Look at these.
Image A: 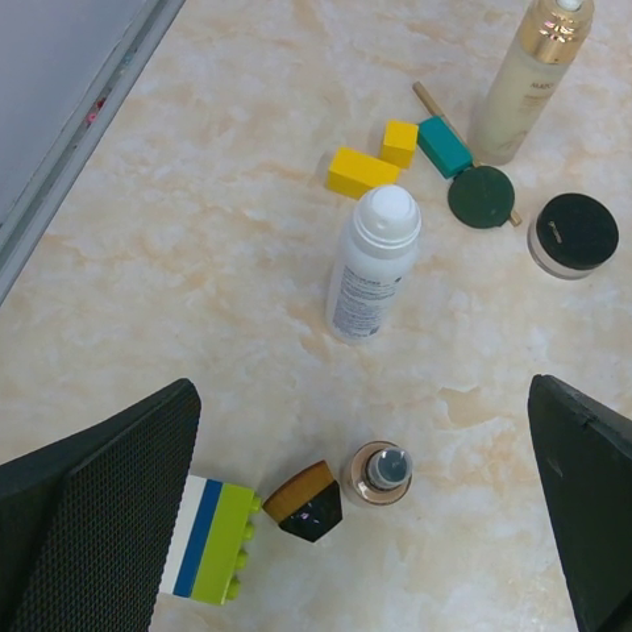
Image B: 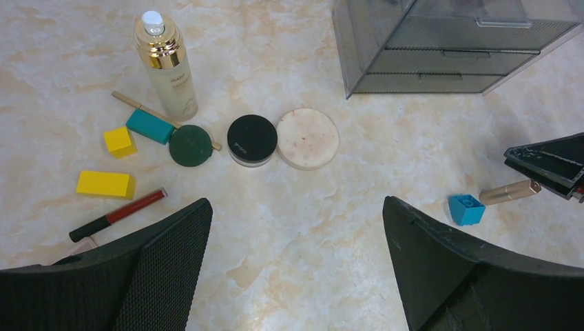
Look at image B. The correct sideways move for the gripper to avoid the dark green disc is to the right.
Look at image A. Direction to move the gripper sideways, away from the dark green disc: left.
